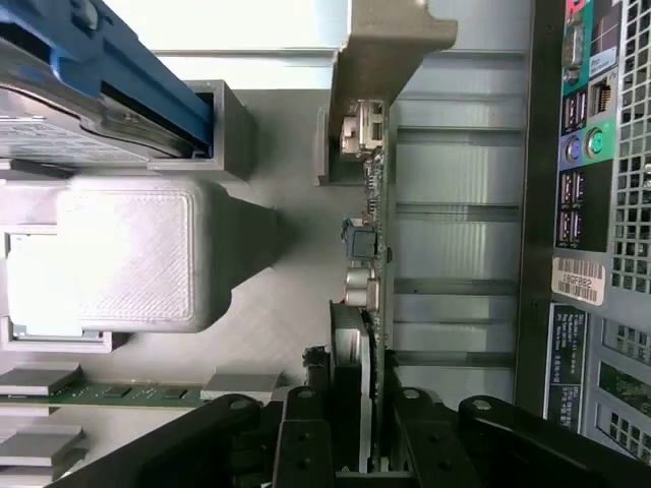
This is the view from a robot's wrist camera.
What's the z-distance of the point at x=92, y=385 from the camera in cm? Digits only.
21.0
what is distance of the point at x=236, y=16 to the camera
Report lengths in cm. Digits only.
20.8
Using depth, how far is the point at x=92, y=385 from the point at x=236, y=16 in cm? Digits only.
20.9
